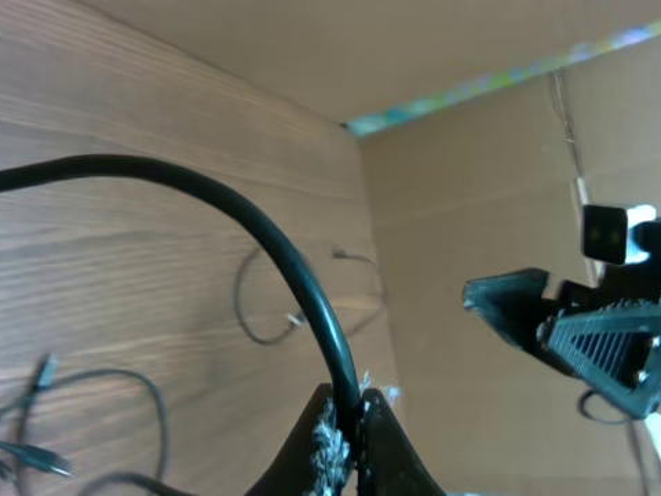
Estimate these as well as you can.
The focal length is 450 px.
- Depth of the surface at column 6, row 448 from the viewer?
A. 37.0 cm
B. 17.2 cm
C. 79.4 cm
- A
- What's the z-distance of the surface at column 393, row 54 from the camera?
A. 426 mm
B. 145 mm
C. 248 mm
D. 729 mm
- D
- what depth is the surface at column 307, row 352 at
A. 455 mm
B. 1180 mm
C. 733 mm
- C
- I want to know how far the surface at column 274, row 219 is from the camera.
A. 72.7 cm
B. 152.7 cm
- A
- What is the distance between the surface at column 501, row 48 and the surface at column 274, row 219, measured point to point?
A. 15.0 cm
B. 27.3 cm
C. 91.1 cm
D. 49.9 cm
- D
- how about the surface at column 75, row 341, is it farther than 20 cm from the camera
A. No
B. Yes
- B
